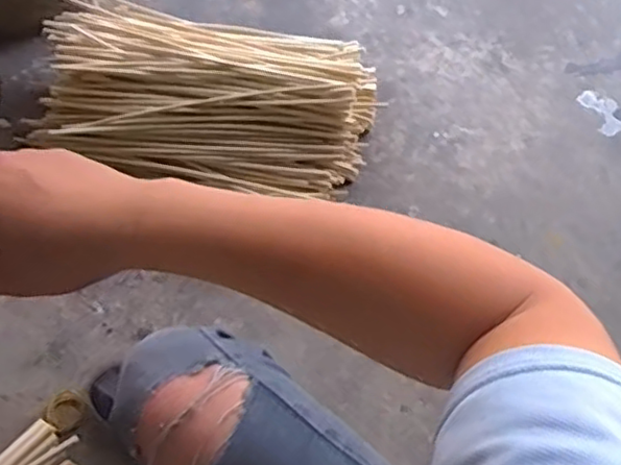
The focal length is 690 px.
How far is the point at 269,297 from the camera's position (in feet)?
1.27

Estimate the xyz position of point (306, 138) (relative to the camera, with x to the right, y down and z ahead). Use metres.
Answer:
(-0.004, -0.146, 1.065)

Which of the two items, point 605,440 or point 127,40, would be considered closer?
point 605,440

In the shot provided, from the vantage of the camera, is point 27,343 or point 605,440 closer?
point 605,440

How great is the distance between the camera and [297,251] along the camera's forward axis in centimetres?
35.9

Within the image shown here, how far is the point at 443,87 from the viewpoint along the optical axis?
1.22m

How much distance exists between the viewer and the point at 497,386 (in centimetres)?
28.7

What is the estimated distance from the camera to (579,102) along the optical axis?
1186 millimetres

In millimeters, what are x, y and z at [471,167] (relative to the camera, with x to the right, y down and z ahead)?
(271, -109, 1130)

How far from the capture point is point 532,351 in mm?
298

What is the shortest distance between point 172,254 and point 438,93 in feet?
3.03

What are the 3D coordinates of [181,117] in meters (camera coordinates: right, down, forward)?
(-0.190, -0.172, 1.053)

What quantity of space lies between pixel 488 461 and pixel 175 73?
0.93m

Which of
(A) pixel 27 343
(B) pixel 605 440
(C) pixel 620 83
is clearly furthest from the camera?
(C) pixel 620 83

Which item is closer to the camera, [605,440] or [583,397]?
[605,440]

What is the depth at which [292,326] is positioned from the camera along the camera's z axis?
3.356 ft

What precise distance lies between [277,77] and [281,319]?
36.7 centimetres

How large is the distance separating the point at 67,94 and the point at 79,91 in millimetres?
22

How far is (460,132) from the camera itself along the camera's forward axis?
1.17 metres

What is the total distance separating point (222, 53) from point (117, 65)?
0.518 ft

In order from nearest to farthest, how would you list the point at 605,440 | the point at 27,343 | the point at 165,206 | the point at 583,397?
the point at 605,440, the point at 583,397, the point at 165,206, the point at 27,343

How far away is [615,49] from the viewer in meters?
1.24

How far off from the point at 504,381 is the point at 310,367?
0.74 m
